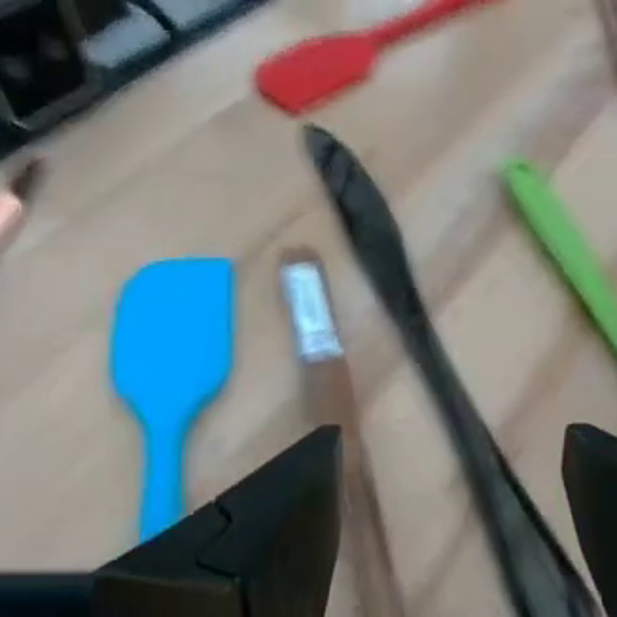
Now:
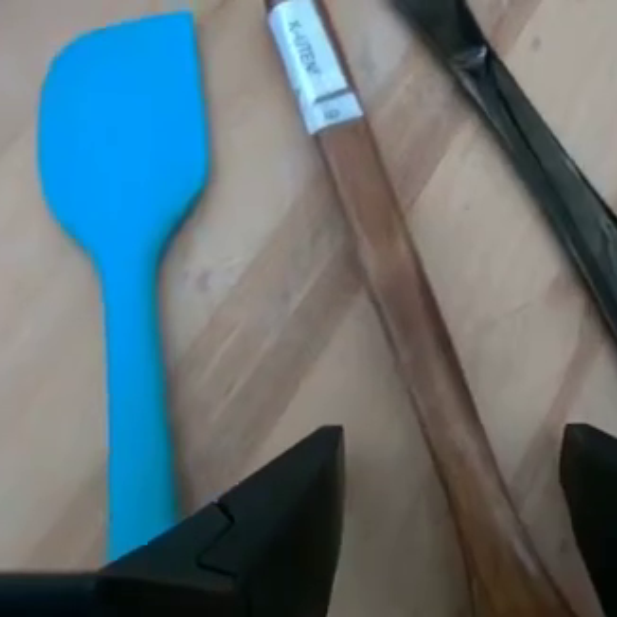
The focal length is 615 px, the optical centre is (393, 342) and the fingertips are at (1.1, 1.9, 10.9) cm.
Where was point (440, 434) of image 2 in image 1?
[366, 574]
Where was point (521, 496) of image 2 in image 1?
out of view
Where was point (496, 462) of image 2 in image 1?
[400, 598]
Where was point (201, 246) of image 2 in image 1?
[219, 422]
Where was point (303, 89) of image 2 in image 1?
[302, 326]
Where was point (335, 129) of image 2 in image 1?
[320, 358]
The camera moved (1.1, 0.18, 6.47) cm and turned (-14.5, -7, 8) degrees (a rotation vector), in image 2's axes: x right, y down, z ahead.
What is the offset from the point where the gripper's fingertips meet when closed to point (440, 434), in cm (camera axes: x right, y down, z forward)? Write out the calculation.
Same point in image 1: (366, 574)
Lens distortion: small
With the camera's turn undone = (366, 574) rotated by (14.5, 7, -8) degrees = (461, 406)
Disparity in y = 406 - 434 = -28 px
Pixels from centre = 406 - 342 = 64 px
Depth = (focal length · move down - pixels from centre · move ahead) / disparity = (615 · 0.18 - 64 · 6.47) / (-28) = (110.7 - 414.08) / (-28) = -303.38 / (-28) = 10.8 cm
Right of the camera = (x - centre x) · depth / focal length = (440 - 393) · 10.8 / 615 = 0.8 cm
Down from the camera = (y - centre y) · depth / focal length = (434 - 342) · 10.8 / 615 = 1.6 cm
Offset = (right, down, depth) - fingertips = (0.8, 1.6, 10.8) - (1.1, 1.9, 10.9) = (-0.3, -0.3, -0.1) cm
Between the fingers? yes
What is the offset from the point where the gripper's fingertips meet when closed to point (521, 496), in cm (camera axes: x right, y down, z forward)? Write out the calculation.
Same point in image 1: out of view, so can't triangulate
Estimated depth ≈ 10.7 cm
Right of the camera = (x - centre x) · depth / focal length = (521 - 393) · 10.7 / 615 = 2.2 cm
Down from the camera = (y - centre y) · depth / focal length = (496 - 342) · 10.7 / 615 = 2.7 cm
Offset = (right, down, depth) - fingertips = (2.2, 2.7, 10.7) - (1.1, 1.9, 10.9) = (1.1, 0.8, -0.2) cm
Between the fingers? yes
